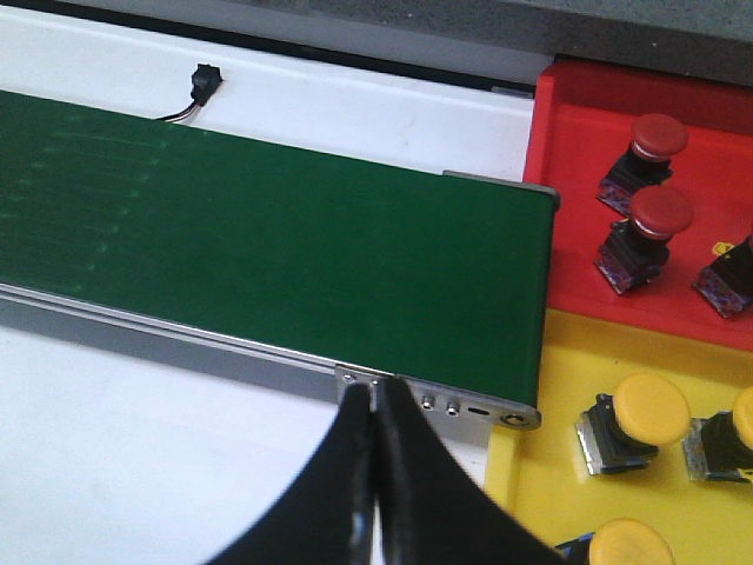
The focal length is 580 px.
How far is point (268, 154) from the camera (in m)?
0.398
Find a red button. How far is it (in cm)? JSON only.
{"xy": [660, 134], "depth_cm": 40.0}
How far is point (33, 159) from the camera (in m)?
0.396
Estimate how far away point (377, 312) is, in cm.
33.5
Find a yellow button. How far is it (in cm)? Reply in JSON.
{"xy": [652, 411], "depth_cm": 29.4}
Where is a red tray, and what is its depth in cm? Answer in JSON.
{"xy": [590, 102], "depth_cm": 51.5}
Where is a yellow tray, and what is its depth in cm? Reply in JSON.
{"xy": [539, 479], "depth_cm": 35.0}
